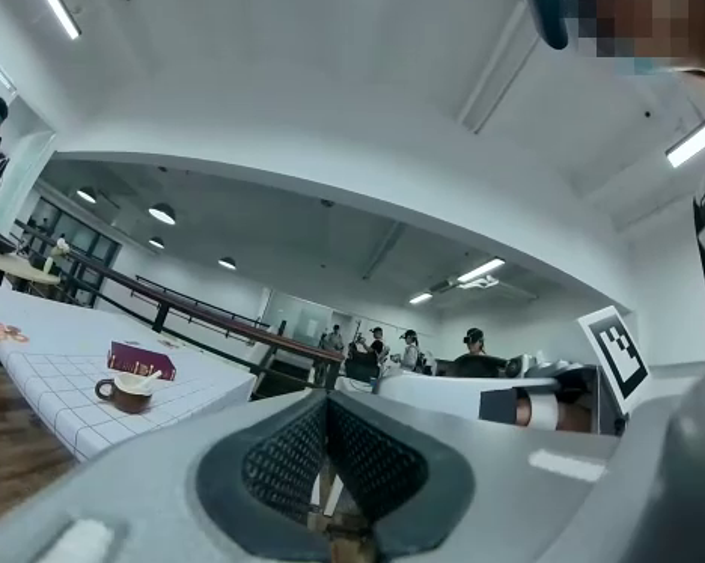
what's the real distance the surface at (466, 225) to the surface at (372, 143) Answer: 1.05m.
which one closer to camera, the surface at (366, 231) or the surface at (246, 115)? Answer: The surface at (246, 115).
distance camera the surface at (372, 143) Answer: 1.83m.
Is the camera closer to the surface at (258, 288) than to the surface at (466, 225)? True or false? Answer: False.
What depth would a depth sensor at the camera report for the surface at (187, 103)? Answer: 1.73m.
